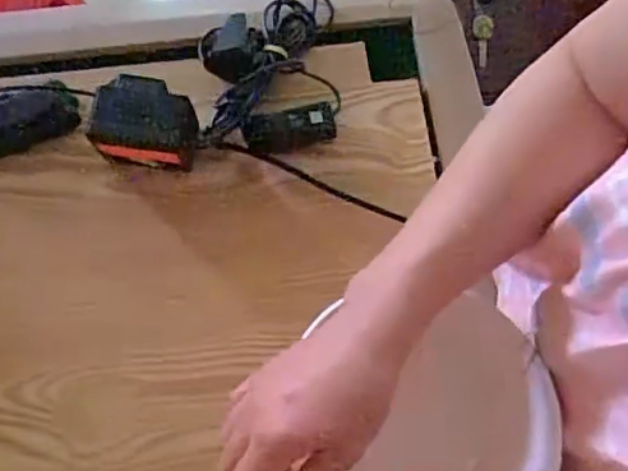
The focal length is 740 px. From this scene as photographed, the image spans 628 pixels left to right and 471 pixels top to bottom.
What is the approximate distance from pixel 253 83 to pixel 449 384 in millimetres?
304

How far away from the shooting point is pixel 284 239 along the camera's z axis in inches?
24.20

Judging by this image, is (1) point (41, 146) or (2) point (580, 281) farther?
(1) point (41, 146)

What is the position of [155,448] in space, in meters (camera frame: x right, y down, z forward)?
(-0.122, 0.157, 0.574)

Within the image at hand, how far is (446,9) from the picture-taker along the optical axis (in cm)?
69.0

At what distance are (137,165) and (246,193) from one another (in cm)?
9.7

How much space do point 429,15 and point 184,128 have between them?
0.26 m

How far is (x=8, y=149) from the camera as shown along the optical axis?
2.052ft

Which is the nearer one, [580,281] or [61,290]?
[580,281]

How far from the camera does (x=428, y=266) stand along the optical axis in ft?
1.35

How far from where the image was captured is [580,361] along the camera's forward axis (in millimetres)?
414

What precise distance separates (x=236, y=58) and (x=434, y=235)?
288mm

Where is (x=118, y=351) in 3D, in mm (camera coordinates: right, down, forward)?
(-158, 90, 595)

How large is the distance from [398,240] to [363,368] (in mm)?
75

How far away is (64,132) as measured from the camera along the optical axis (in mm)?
628

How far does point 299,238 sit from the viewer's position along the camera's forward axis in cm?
61.5

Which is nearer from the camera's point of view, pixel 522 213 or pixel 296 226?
pixel 522 213

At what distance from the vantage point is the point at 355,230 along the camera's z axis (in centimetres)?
61.7

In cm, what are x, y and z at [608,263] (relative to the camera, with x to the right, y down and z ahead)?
(13.5, 1.1, 35.5)

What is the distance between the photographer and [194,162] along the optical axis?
612 millimetres

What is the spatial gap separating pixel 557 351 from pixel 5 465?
1.343 feet
